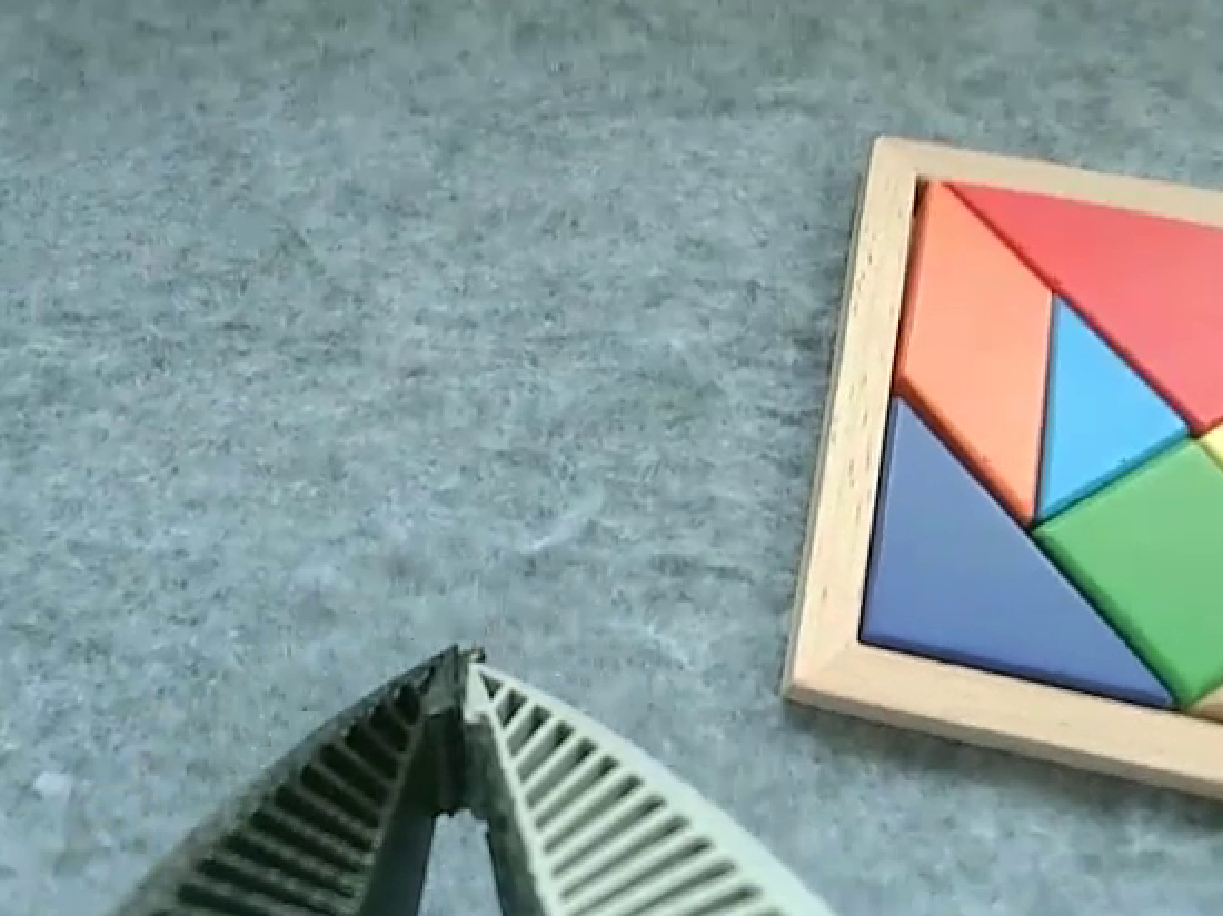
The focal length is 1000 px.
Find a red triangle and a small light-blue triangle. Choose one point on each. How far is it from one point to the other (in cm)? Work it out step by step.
Red triangle: pixel (1146, 276), depth: about 18.6 cm
Small light-blue triangle: pixel (1106, 421), depth: about 17.3 cm
Offset in the image plane: about 3.2 cm
Depth offset = 18.6 - 17.3 = 1.3 cm
Total distance = sqrt(offset in the image plane^2 + depth offset^2) = sqrt(3.2^2 + 1.3^2) = 3.5 cm
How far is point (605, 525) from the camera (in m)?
0.179
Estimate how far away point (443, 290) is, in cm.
20.2
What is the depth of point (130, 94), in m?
0.227
